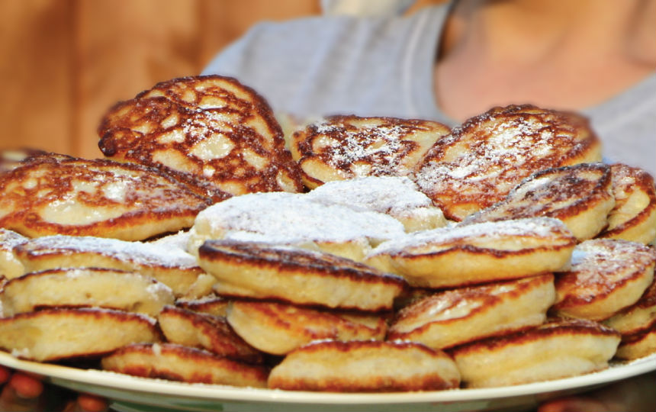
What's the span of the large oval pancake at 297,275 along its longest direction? 67 millimetres
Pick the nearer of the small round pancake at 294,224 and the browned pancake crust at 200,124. the small round pancake
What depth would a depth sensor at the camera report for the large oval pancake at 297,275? 365 millimetres
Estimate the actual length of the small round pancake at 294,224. 79 millimetres
